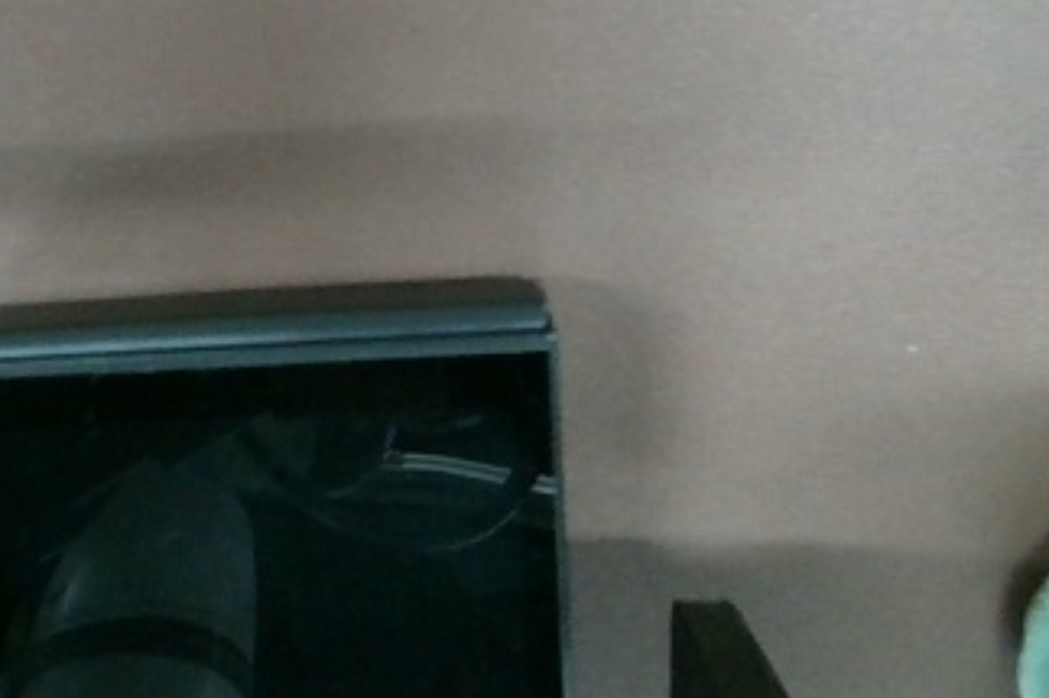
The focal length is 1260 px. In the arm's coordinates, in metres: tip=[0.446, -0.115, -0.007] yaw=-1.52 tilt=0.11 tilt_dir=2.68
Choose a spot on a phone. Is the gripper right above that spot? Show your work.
Phone: at (258, 611)
Where the gripper would land: (301, 631)
Error right in the image ≈ -0.003 m
Error up in the image ≈ 0.014 m
Image right, in the arm's axes = (cos(yaw), sin(yaw)) = (cos(-1.52), sin(-1.52)) = (0.051, -0.999)
Image up, in the arm's axes = (-sin(yaw), cos(yaw)) = (0.999, 0.051)
Move = error right × image right + error up × image up = -0.003 × (0.051, -0.999) + 0.014 × (0.999, 0.051) = (0.014, 0.004) m
Goal = tip + move = (0.446, -0.115) + (0.014, 0.004) = (0.460, -0.111) m
Distance to move = √(0.014² + 0.004²) = 0.015 m
Lined up (within 0.02 m)? 0.015 < 0.02, so yes
